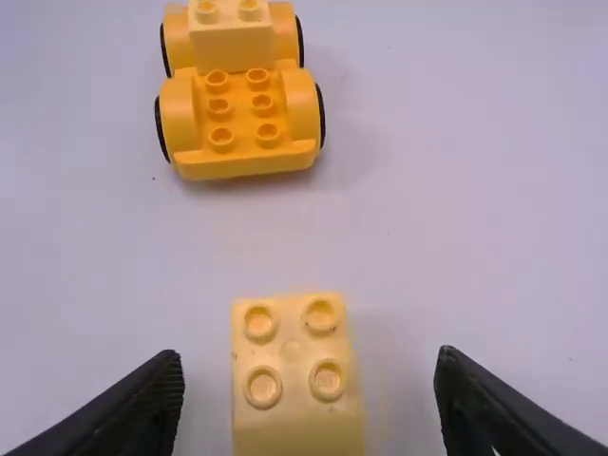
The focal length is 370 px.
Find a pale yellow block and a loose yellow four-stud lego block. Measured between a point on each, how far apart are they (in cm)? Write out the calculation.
Pale yellow block: pixel (233, 43), depth ≈ 14.3 cm
Loose yellow four-stud lego block: pixel (295, 381), depth ≈ 8.9 cm
Difference in the image plane ≈ 11.2 cm
Depth difference = 14.3 - 8.9 = 5.4 cm
Distance = √(difference in the image plane² + depth difference²) = √(11.2² + 5.4²) = 12.4 cm
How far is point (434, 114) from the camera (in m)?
0.177
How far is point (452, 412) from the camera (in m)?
0.083
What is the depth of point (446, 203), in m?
0.150
